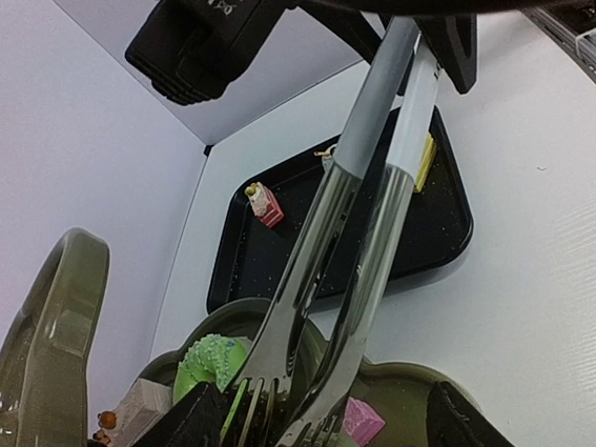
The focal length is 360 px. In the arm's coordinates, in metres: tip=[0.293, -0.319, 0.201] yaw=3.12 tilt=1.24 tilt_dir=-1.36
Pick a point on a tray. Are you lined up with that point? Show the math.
Tray: at (253, 254)
Going straight down, the gripper lands at: (475, 436)
Error right in the picture ≈ -0.246 m
Error up in the picture ≈ 0.265 m
Picture right, in the arm's axes = (cos(yaw), sin(yaw)) = (cos(3.12), sin(3.12)) = (-1.000, 0.022)
Picture up, in the arm's axes = (-sin(yaw), cos(yaw)) = (-0.022, -1.000)
Move = error right × picture right + error up × picture up = -0.246 × (-1.000, 0.022) + 0.265 × (-0.022, -1.000) = (0.240, -0.270) m
Goal = tip + move = (0.293, -0.319) + (0.240, -0.270) = (0.533, -0.589) m
Distance to move = √(0.240² + (-0.270)²) = 0.361 m
Lined up (within 0.02 m)? 0.361 ≥ 0.02, so no
